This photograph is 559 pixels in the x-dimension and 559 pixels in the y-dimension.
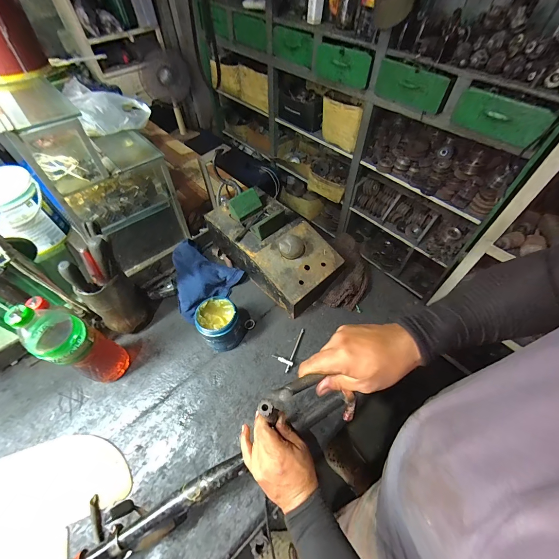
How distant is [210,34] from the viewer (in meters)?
1.598

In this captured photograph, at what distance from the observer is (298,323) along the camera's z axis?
0.668 meters

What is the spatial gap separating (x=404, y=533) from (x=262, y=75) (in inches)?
72.95

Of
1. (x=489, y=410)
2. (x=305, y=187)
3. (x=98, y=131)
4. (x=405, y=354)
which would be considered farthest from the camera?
(x=305, y=187)

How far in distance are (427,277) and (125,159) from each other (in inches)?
58.60

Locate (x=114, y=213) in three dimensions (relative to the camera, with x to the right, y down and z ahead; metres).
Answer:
(-0.384, -0.154, 0.638)

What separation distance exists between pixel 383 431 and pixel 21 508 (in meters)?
1.110

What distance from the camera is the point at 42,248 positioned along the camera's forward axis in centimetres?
87.0

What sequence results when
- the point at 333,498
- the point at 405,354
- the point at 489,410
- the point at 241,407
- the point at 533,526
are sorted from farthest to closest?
the point at 333,498 > the point at 241,407 > the point at 405,354 > the point at 489,410 > the point at 533,526

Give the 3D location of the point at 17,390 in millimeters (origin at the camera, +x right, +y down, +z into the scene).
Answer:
(-570, 240, 597)

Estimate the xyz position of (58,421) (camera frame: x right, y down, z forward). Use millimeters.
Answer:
(-451, 289, 560)

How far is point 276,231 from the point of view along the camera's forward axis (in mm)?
685

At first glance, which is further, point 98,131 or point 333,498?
point 333,498

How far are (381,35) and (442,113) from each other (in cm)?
34.6

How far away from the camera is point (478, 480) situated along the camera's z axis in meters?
0.263

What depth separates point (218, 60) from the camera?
169.0 cm

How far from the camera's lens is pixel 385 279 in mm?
737

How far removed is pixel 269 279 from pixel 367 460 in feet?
3.106

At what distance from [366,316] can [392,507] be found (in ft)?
1.204

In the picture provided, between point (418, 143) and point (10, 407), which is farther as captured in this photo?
point (418, 143)

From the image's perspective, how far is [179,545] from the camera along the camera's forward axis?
45.7cm

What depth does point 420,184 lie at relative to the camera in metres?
1.184

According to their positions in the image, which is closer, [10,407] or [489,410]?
[489,410]
